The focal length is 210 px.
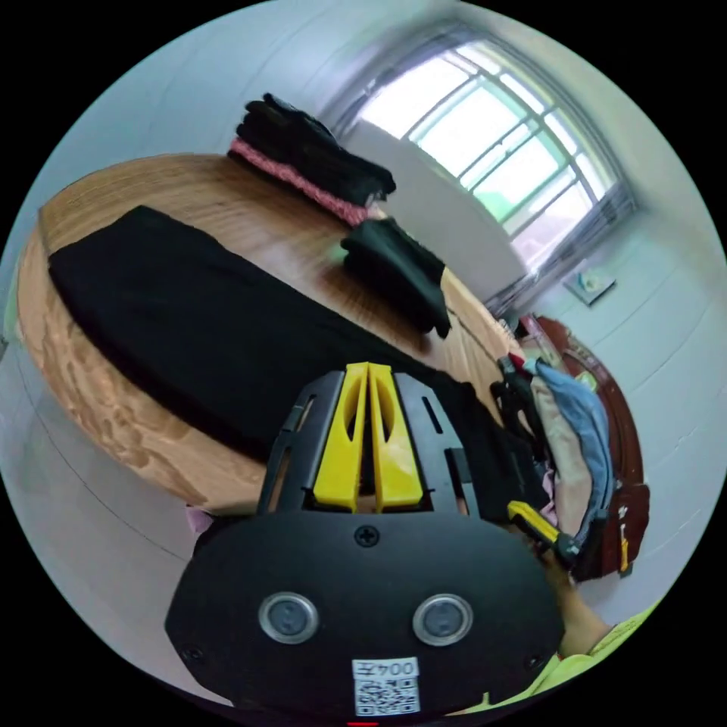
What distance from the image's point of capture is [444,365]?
2.339ft

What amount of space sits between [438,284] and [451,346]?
273 millimetres

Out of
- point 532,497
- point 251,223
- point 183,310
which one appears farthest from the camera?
point 532,497

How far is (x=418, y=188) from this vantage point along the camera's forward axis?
91.63 inches

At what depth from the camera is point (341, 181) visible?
69.8 cm

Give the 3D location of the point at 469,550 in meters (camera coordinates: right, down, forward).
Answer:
(0.028, 0.048, 0.040)

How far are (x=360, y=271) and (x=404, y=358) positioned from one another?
0.31 meters

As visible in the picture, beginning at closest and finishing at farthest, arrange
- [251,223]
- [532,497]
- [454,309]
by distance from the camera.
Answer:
1. [251,223]
2. [532,497]
3. [454,309]

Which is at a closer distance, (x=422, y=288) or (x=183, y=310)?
(x=183, y=310)

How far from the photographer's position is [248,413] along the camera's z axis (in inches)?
9.68

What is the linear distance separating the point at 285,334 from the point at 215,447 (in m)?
0.21

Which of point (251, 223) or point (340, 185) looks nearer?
point (251, 223)

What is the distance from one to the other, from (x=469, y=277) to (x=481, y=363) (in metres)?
2.76

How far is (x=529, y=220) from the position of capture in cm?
227.4

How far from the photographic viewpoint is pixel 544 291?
2.76m

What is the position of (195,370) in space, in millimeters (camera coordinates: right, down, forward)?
(-216, 0, 222)

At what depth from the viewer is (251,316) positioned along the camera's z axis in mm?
322

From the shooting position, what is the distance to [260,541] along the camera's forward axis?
4.2 cm

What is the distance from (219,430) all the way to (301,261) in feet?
1.54

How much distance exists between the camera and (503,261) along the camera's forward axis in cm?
277.8

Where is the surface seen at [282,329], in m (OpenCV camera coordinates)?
(-0.142, -0.071, 0.350)

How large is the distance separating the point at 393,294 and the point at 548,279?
379.6cm
